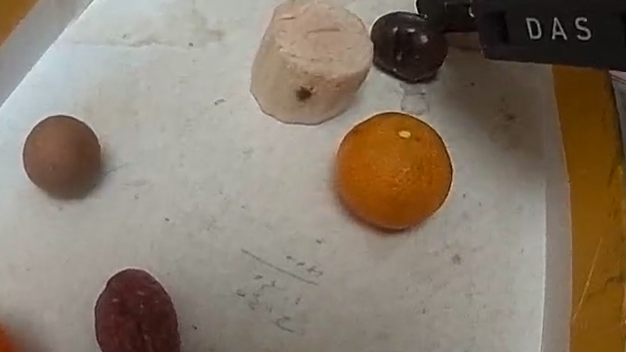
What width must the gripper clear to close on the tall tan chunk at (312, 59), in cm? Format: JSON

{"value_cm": 3.3}

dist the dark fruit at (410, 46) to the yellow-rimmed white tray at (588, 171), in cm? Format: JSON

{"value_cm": 7.4}

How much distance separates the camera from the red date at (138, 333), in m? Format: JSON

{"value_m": 0.117}

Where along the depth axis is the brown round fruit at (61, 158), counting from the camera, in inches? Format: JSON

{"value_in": 5.3}

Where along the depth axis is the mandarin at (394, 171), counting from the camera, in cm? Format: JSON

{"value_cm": 14.1}

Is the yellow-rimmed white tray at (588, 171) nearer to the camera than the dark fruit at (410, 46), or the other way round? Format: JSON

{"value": "yellow-rimmed white tray"}

